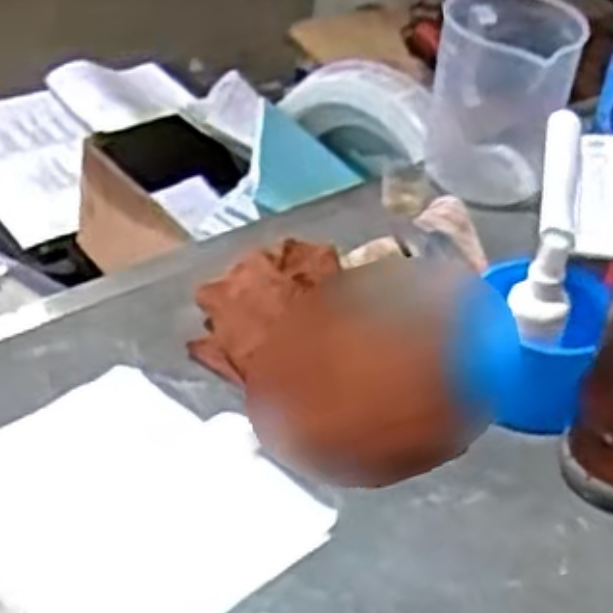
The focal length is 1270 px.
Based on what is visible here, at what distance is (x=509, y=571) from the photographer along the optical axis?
28.22 inches

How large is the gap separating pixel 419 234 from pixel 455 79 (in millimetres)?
156

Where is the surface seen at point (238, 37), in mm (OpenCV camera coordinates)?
(-103, -409, 1984)

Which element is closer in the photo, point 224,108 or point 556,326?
point 556,326

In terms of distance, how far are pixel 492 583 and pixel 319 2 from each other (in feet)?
4.644

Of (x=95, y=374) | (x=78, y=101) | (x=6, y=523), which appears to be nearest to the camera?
(x=6, y=523)

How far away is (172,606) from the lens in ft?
2.226

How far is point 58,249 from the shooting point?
1426 millimetres

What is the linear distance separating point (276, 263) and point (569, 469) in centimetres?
25.7

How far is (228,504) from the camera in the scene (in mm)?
732

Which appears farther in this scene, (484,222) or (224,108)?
(224,108)

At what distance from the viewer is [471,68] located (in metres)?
1.025

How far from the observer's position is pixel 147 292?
2.950 ft

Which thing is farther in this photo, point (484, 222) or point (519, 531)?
point (484, 222)

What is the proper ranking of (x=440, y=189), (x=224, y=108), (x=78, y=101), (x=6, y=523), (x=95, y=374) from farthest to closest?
(x=78, y=101) → (x=224, y=108) → (x=440, y=189) → (x=95, y=374) → (x=6, y=523)

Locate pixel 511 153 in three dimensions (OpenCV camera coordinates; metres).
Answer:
(0.170, -0.126, 1.050)

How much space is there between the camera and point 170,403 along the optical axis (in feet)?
2.611

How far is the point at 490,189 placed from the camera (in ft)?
3.353

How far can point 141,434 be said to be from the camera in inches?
30.46

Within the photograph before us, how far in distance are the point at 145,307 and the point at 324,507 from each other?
0.754 feet

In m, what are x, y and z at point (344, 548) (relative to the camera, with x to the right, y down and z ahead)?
(0.022, 0.140, 0.725)

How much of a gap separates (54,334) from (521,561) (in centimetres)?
34.9

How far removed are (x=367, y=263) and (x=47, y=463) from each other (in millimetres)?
298
